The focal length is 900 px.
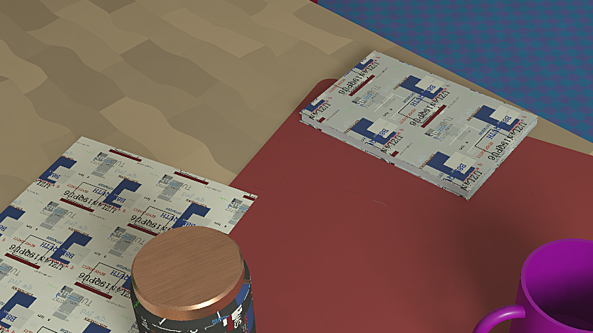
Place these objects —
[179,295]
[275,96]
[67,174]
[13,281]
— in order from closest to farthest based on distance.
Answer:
[179,295] → [13,281] → [67,174] → [275,96]

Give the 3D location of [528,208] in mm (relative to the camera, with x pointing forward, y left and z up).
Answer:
(832, -216, -39)

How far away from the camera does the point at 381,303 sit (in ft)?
2.479

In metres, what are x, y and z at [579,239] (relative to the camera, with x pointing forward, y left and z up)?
(0.677, -0.214, -0.055)

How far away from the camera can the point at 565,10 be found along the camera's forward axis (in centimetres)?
222.0

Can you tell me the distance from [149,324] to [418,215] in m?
0.299

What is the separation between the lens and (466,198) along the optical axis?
843 mm

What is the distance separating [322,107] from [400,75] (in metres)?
0.101

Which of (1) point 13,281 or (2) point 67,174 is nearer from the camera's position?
(1) point 13,281

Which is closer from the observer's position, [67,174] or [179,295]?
[179,295]

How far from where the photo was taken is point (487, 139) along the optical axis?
0.888 m

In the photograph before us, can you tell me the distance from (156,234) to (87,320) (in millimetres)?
108

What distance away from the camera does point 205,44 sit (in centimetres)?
105.3

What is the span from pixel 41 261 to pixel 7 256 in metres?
0.033

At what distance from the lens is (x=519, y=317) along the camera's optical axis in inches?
25.52

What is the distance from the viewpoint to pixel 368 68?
3.227 ft

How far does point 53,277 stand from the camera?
2.593ft

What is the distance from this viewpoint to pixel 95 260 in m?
0.803

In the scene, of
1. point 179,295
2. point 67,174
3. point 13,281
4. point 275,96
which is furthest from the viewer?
point 275,96

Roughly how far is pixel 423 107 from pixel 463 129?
51 mm

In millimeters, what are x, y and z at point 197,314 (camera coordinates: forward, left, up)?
(624, 69, -103)

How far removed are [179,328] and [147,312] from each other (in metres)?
0.027
